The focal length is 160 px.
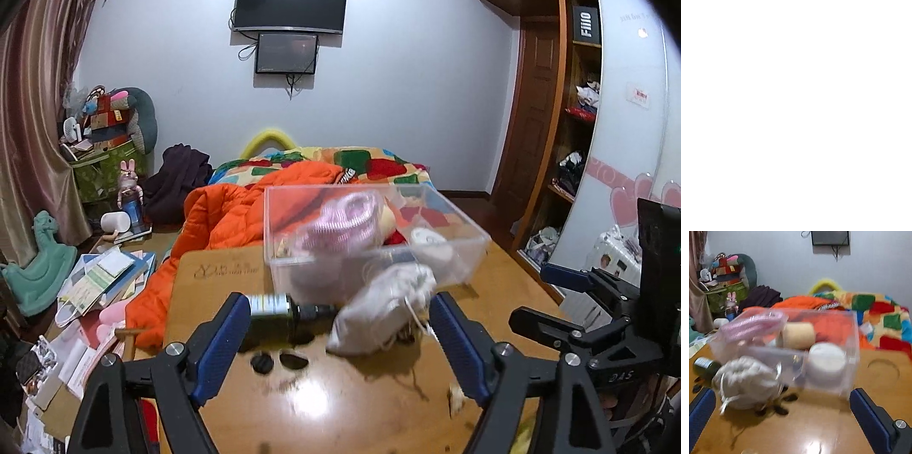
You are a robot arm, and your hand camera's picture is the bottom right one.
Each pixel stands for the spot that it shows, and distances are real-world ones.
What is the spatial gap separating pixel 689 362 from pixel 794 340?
0.27 metres

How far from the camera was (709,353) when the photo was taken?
35.8 cm

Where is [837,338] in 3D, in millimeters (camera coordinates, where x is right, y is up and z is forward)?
(83, 8, 353)

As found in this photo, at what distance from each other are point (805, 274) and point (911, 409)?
1.83 m

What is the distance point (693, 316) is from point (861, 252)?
2136 millimetres

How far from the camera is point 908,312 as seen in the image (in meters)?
0.70

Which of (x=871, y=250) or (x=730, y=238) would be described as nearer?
(x=871, y=250)

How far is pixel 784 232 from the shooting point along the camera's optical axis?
1.55 meters

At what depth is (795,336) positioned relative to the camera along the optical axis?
0.978 feet

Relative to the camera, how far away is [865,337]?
51.8 cm

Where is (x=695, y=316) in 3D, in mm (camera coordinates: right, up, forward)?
(-1314, 337, 1703)

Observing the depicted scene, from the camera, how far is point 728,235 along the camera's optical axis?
1.67 m

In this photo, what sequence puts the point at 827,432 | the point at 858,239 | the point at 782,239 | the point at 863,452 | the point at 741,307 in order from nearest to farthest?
the point at 863,452 < the point at 827,432 < the point at 741,307 < the point at 858,239 < the point at 782,239

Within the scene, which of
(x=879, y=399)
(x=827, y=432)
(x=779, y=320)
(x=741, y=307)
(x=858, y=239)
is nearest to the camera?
(x=827, y=432)

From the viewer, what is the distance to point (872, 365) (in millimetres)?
299

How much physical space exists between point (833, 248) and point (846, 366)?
1733 mm

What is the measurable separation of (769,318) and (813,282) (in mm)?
1700

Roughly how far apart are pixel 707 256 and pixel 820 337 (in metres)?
2.25

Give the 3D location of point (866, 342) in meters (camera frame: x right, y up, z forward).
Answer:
(0.220, 0.000, 0.499)

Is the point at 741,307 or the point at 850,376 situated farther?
the point at 741,307

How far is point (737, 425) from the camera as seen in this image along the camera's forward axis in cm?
19.8

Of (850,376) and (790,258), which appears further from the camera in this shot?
(790,258)

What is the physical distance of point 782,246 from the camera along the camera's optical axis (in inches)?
65.13
